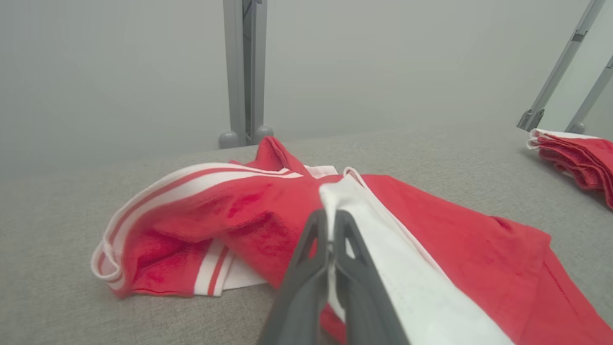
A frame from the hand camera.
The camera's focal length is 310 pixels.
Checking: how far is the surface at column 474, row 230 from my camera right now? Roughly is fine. ~9 in
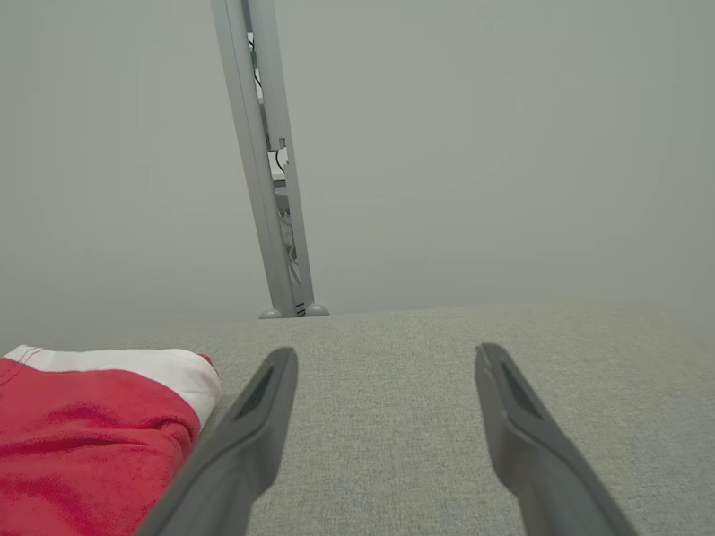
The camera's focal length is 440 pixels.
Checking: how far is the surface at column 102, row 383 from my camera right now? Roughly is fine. ~10 in
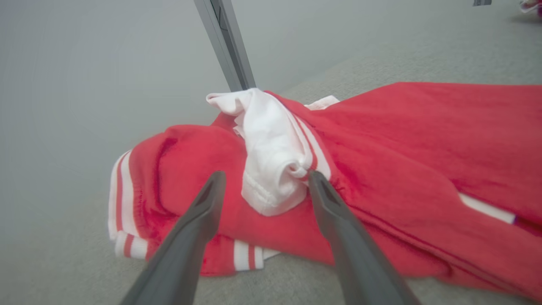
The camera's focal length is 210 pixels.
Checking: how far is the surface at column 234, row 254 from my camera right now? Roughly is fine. ~5 in
